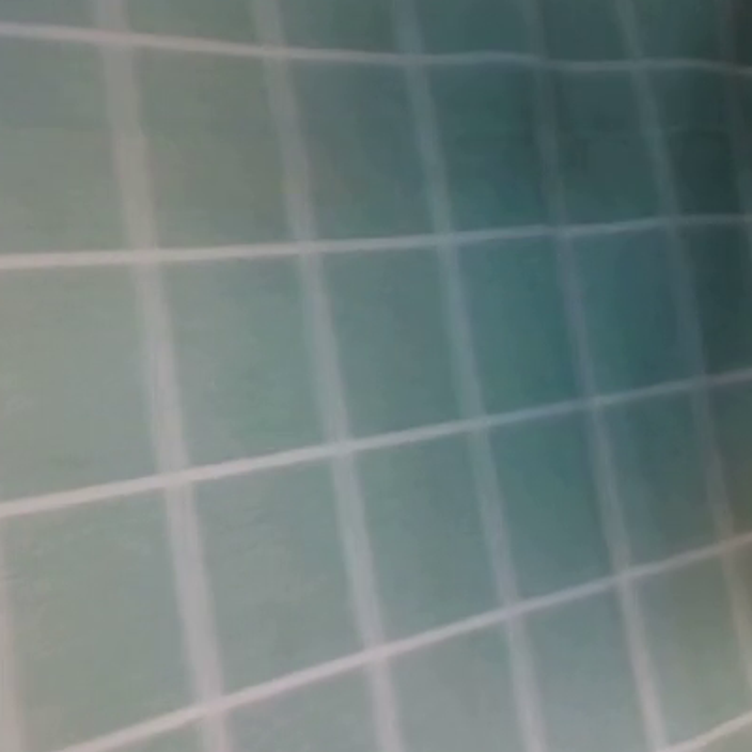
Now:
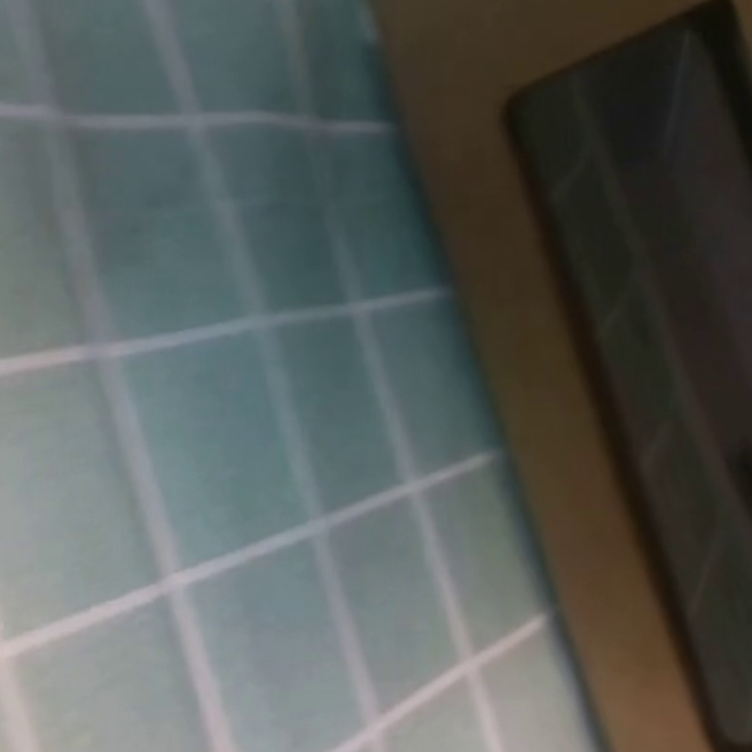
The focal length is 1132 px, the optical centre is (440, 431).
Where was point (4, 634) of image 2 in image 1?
[483, 411]
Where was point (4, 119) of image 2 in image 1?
[510, 62]
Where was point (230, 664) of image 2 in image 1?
[623, 469]
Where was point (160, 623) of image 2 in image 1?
[578, 427]
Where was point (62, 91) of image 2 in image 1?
[550, 42]
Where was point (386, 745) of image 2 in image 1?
[734, 560]
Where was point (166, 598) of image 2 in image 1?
[584, 412]
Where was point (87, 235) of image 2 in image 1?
[556, 148]
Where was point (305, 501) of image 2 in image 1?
[693, 362]
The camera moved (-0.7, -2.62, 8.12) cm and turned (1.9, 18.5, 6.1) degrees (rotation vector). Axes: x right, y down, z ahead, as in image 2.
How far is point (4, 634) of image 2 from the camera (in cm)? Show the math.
Same point in image 1: (483, 411)
Lens distortion: small
With the camera's turn undone = (483, 411) rotated by (-1.9, -18.5, -6.1) degrees = (109, 464)
Parallax in y = 464 - 634 = -170 px
Pixels from centre = 464 - 431 = 33 px
Depth = (focal length * move down - pixels from centre * move ahead) / parallax = (1132 * (-2.62) - 33 * 8.12) / (-170) = (-2965.84 - 267.96) / (-170) = -3233.8 / (-170) = 19.0 cm
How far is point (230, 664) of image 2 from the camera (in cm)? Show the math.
Same point in image 1: (623, 469)
Lens distortion: small
With the camera's turn undone = (623, 469) rotated by (-1.9, -18.5, -6.1) degrees = (260, 507)
Parallax in y = 507 - 664 = -157 px
Pixels from centre = 507 - 431 = 76 px
Depth = (focal length * move down - pixels from centre * move ahead) / parallax = (1132 * (-2.62) - 76 * 8.12) / (-157) = (-2965.84 - 617.12) / (-157) = -3582.96 / (-157) = 22.8 cm
